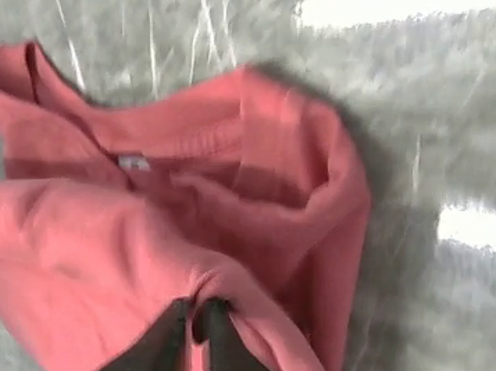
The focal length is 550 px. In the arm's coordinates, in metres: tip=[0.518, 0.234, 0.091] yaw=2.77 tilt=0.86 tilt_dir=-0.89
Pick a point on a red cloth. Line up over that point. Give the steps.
Red cloth: pixel (222, 189)
Going straight down, the gripper lands at: (239, 286)
Offset right in the image ~ -0.046 m
Offset up in the image ~ 0.006 m
Image right, in the arm's axes = (cos(yaw), sin(yaw)) = (cos(2.77), sin(2.77)) = (-0.932, 0.363)
Image up, in the arm's axes = (-sin(yaw), cos(yaw)) = (-0.363, -0.932)
Move = offset right * image right + offset up * image up = -0.046 * (-0.932, 0.363) + 0.006 * (-0.363, -0.932) = (0.041, -0.022) m
New position = tip + move = (0.518, 0.234) + (0.041, -0.022) = (0.559, 0.212) m
Distance to move = sqrt(0.041**2 + (-0.022)**2) = 0.047 m
Already lined up (within 0.02 m)? 0.047 >= 0.02, so no
